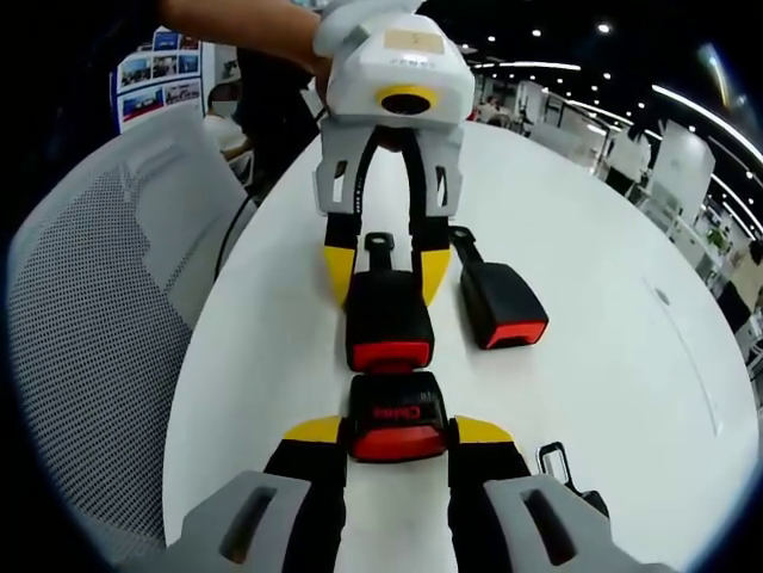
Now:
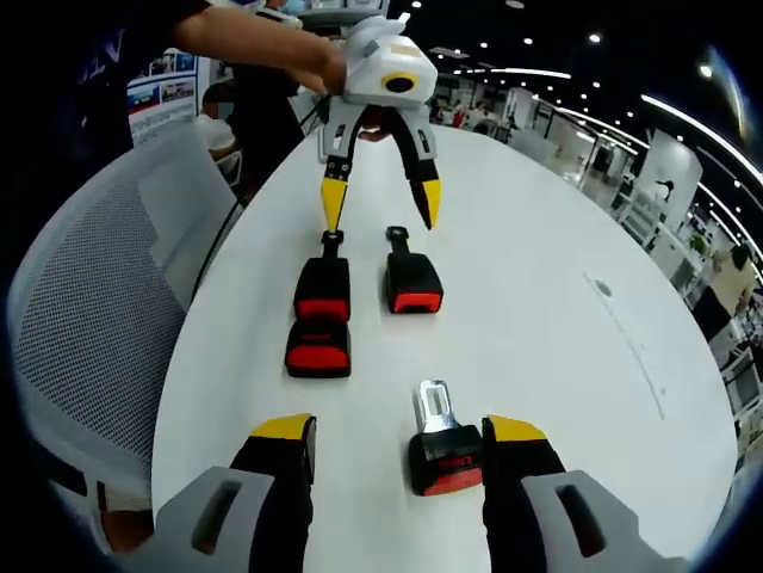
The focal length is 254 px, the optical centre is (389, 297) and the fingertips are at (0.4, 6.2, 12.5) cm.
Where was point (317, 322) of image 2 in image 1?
[385, 374]
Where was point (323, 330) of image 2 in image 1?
[400, 391]
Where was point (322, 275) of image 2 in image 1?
[380, 302]
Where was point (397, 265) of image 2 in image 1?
[480, 282]
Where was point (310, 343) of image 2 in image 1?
[389, 423]
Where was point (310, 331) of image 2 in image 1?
[383, 399]
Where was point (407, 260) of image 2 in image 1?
[487, 274]
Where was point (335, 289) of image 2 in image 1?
[402, 322]
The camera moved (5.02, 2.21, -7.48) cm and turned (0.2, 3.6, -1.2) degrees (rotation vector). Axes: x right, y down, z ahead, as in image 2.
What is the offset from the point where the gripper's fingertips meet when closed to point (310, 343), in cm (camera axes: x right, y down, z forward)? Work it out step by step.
In image 1: (389, 423)
Lens distortion: small
Corrected for the turn = (389, 423) rotated by (-0.2, -3.6, 1.2) degrees = (370, 424)
Shift in y = 424 - 343 = 81 px
Pixels from centre = 424 - 297 = 127 px
Depth = (focal length · move down - pixels from centre · move ahead) / shift = (254 · 2.21 - 127 · (-7.48)) / 81 = (561.34 - (-949.96)) / 81 = 1511.3 / 81 = 18.7 cm
Right of the camera ≈ -6.0 cm
Down from the camera ≈ 3.5 cm
From the fingertips = (right, down, depth) - fingertips = (-6.0, 3.5, 18.7) - (0.4, 6.2, 12.5) = (-6.4, -2.7, 6.2) cm
Would closing now pinch that exact spot? no
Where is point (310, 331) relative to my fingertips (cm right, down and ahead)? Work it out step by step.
In image 1: (383, 399)
Lens distortion: small
Corrected for the turn = (383, 399) rotated by (-0.2, -3.6, 1.2) degrees = (365, 400)
Shift in y = 400 - 331 = 69 px
Pixels from centre = 400 - 297 = 103 px
Depth = (focal length · move down - pixels from centre · move ahead) / shift = (254 · 2.21 - 103 · (-7.48)) / 69 = (561.34 - (-770.44)) / 69 = 1331.78 / 69 = 19.3 cm
Right of the camera ≈ -6.2 cm
Down from the camera ≈ 2.7 cm
From the fingertips = (right, down, depth) - fingertips = (-6.2, 2.7, 19.3) - (0.4, 6.2, 12.5) = (-6.6, -3.5, 6.8) cm
Would closing now pinch that exact spot? no
